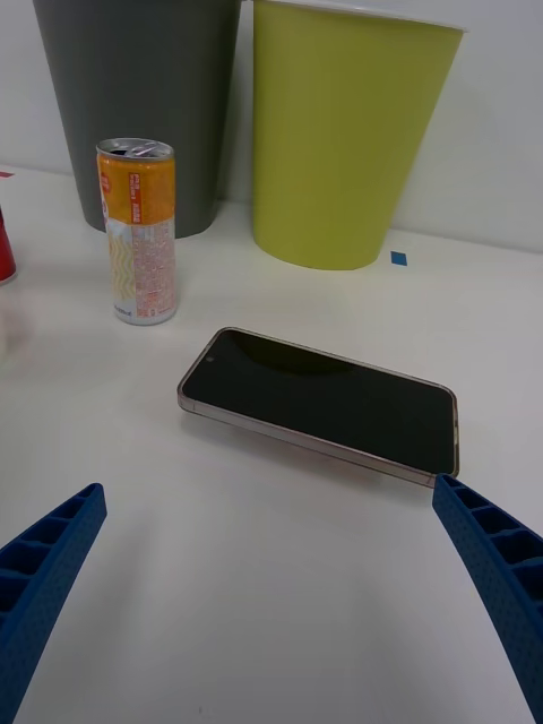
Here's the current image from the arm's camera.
**From this photo, how wide is the orange can? (Unit: m)**
The orange can: about 0.049 meters.

**Pick the farther one: the orange can or the phone.**
The orange can is more distant.

**What is the longest dimension of the orange can? (Unit: m)**
0.139 meters, roughly.

